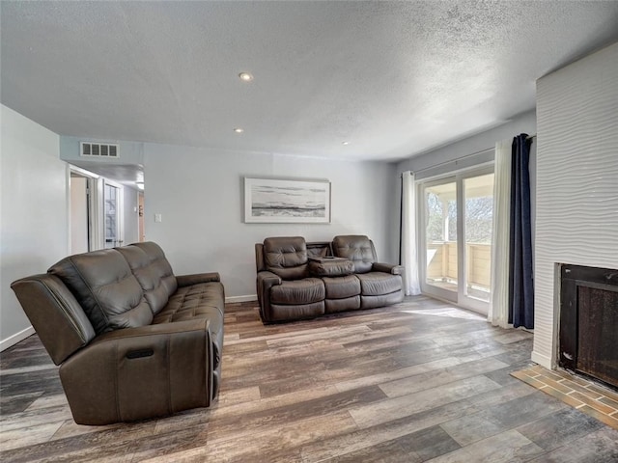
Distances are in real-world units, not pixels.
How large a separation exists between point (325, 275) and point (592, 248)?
2.49 m

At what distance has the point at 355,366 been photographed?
209 cm

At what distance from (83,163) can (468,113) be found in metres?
4.84

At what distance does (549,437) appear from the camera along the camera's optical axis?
1.38 meters

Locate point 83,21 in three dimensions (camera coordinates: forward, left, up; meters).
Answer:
(1.48, 1.30, 1.21)

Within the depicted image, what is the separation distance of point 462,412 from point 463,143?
3285 mm

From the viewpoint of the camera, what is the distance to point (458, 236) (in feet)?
11.8

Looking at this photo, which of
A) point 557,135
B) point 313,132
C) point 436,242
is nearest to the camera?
point 557,135

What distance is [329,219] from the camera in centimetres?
447

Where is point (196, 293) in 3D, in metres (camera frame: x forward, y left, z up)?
(2.60, 1.14, -0.63)

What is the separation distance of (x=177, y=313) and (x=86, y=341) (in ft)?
2.23

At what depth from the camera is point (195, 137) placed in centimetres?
340

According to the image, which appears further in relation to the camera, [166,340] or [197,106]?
[197,106]

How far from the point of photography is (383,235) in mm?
4852

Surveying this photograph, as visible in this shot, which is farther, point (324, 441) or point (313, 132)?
point (313, 132)

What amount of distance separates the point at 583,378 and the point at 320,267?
8.34 ft

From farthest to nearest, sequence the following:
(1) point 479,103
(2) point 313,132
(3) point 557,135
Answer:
(2) point 313,132, (1) point 479,103, (3) point 557,135

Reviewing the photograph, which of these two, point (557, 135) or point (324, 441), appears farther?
point (557, 135)

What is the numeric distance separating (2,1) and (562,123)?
3.61 meters

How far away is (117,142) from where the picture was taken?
11.4 feet

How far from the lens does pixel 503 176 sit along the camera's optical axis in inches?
113

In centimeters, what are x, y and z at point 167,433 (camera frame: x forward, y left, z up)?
(142, 78, -112)

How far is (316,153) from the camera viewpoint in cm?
419
